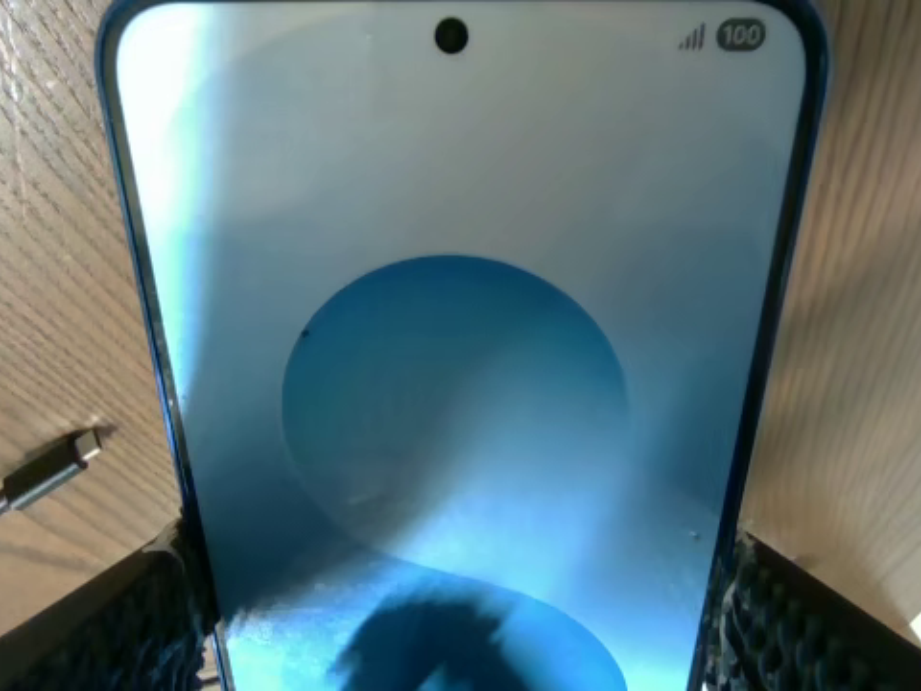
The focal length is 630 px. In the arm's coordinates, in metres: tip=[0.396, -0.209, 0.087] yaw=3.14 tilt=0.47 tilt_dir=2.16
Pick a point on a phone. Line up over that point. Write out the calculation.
Phone: at (461, 192)
Going straight down, the gripper lands at: (458, 566)
Gap right in the image ≈ 0.006 m
Gap up in the image ≈ 0.052 m
Image right, in the arm's axes = (cos(yaw), sin(yaw)) = (cos(3.14), sin(3.14)) = (-1.000, 0.002)
Image up, in the arm's axes = (-sin(yaw), cos(yaw)) = (-0.002, -1.000)
Move = gap right × image right + gap up × image up = 0.006 × (-1.000, 0.002) + 0.052 × (-0.002, -1.000) = (-0.006, -0.052) m
New position = tip + move = (0.396, -0.209) + (-0.006, -0.052) = (0.390, -0.261) m
Length of the move = √((-0.006)² + (-0.052)²) = 0.052 m
Already lined up (within 0.02 m)? 0.052 ≥ 0.02, so no
